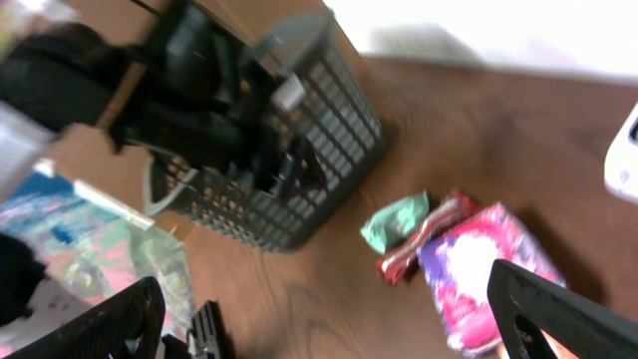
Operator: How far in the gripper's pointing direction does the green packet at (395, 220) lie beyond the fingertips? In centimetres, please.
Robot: Looks like 36 centimetres.
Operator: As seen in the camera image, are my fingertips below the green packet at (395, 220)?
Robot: Yes.
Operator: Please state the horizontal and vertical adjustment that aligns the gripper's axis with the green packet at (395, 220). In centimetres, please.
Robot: It's 12 centimetres right and 20 centimetres down in the gripper's frame.
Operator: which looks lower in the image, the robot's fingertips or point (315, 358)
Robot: In the image, point (315, 358) appears lower than the robot's fingertips.
